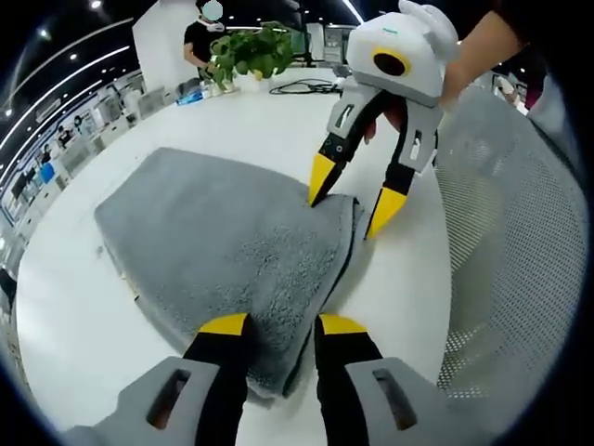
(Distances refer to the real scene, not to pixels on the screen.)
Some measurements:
Between the spot at (290, 225) and the spot at (284, 239), the distance is 1.5cm.
The estimated depth of the spot at (264, 111) from the camera is 42.0cm.
The picture puts the spot at (399, 147) at a depth of 13.3cm.
Of the pair the spot at (421, 359) and the spot at (223, 216), the one farther out is the spot at (223, 216).
